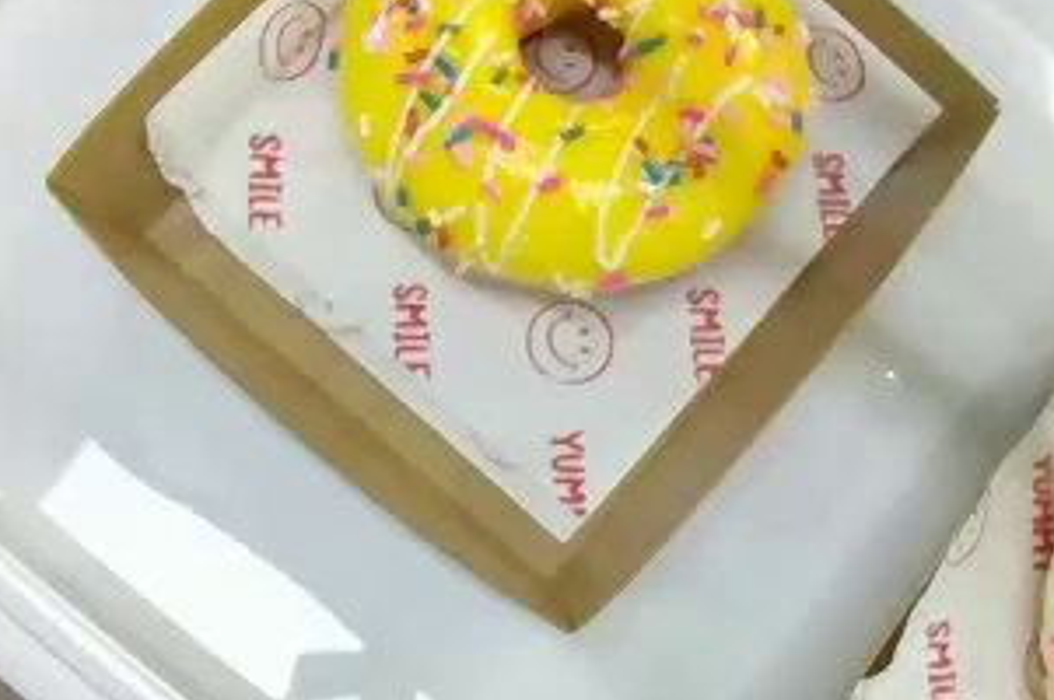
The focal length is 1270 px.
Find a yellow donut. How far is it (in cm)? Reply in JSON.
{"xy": [534, 187], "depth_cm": 22.5}
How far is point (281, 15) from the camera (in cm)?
24.3
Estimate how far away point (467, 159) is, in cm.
22.5
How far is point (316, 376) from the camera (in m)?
0.243
